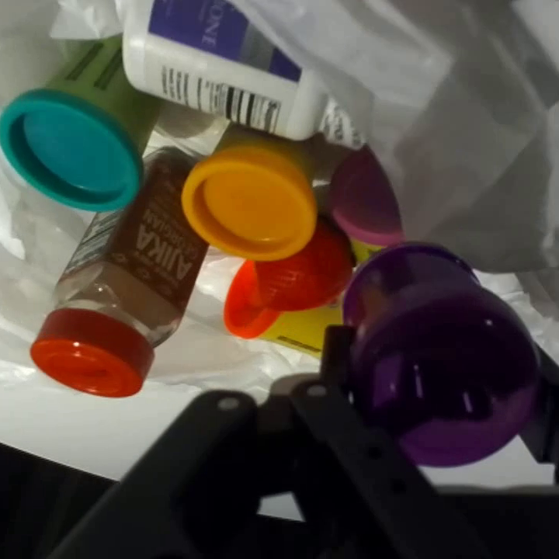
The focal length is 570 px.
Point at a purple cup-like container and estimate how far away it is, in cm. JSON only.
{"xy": [442, 366], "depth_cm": 13.5}
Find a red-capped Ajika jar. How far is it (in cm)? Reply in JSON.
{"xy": [126, 272], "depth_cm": 22.0}
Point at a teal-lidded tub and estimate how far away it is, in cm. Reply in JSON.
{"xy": [74, 147], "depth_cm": 20.2}
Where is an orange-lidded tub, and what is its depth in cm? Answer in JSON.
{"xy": [251, 201], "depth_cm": 21.0}
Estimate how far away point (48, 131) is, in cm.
19.9
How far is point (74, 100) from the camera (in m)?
0.19
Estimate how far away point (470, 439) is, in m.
0.14
